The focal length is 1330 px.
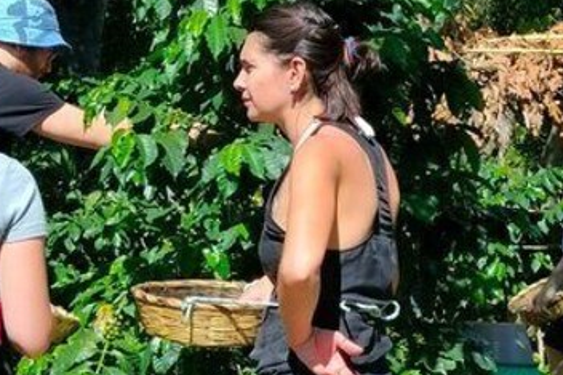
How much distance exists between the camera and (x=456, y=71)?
407 centimetres

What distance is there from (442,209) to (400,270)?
250mm

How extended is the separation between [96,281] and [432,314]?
1.06 metres

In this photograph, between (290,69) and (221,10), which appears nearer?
(290,69)

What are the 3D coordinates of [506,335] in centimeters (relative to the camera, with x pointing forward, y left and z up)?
(515, -85, -57)

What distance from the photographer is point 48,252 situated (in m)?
4.51

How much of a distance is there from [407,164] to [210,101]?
62cm

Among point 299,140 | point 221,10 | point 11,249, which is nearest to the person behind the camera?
point 11,249

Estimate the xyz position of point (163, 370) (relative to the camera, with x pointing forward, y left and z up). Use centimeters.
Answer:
(386, 34, -53)

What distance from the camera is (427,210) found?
388 cm

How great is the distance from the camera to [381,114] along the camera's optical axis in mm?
3951

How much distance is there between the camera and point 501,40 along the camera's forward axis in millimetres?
11580

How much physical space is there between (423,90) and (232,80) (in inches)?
23.0

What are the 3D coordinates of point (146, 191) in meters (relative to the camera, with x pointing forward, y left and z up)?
(4.23, 0.43, -0.01)

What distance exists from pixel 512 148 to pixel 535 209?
6.04m

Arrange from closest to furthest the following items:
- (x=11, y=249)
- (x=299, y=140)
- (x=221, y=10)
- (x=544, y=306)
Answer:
(x=11, y=249), (x=299, y=140), (x=221, y=10), (x=544, y=306)

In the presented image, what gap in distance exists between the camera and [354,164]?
304cm

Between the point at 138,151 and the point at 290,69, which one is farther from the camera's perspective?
the point at 138,151

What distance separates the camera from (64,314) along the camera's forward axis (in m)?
3.08

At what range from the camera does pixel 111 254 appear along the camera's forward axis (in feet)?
14.6

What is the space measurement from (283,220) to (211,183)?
89 cm

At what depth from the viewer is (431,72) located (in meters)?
4.06

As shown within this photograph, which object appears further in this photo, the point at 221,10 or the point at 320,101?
the point at 221,10
